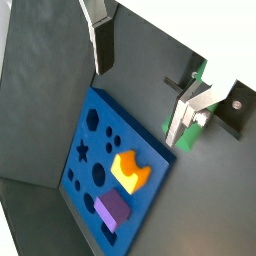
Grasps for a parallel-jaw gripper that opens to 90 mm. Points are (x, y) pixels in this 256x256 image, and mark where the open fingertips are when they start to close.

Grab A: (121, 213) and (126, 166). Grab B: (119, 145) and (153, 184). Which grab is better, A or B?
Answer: B

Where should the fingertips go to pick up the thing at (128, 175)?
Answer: [[130, 141], [133, 195]]

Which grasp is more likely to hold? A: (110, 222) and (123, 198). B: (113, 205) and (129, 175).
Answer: A

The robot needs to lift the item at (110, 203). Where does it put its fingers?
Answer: [[107, 183], [122, 231]]

